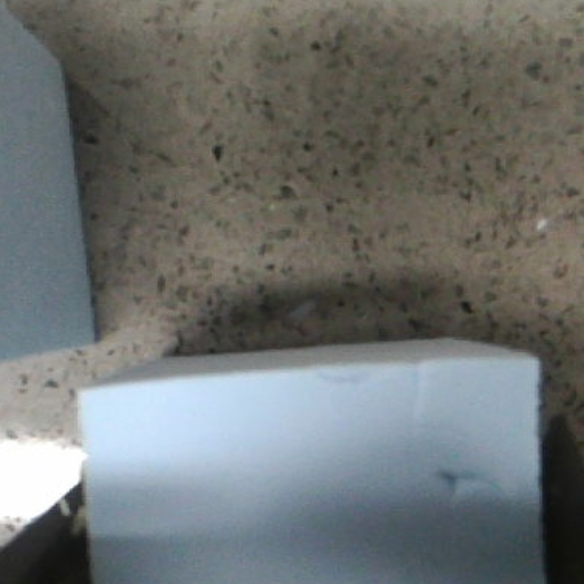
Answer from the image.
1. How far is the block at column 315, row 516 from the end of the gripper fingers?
~0.02 meters
